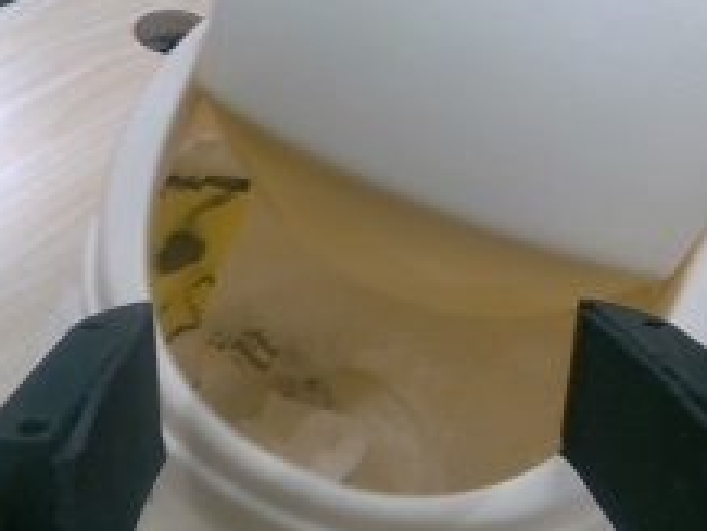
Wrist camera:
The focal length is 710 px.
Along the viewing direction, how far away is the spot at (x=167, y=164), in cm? 13.6 cm
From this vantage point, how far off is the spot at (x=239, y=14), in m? 0.122 m
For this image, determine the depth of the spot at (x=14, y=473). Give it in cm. 6.3 cm
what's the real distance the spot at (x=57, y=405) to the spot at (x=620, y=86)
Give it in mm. 87 mm
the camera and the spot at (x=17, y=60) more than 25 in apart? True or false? False
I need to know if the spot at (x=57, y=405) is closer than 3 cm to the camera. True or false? False
